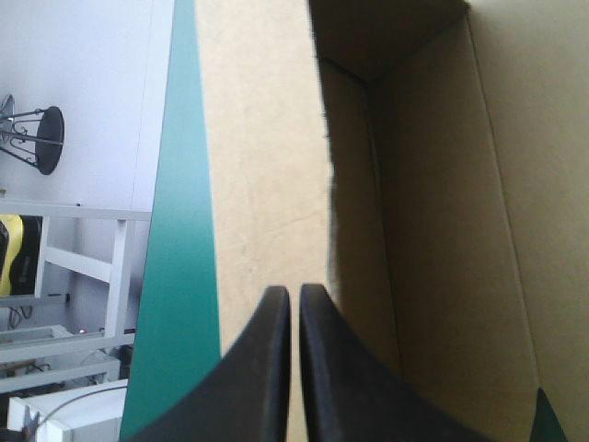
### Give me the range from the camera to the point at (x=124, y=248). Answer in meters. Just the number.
2.26

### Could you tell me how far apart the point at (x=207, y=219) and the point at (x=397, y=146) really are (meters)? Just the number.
0.28

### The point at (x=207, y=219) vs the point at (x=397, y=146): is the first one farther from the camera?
Yes.

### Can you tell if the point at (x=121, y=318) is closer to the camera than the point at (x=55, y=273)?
Yes.

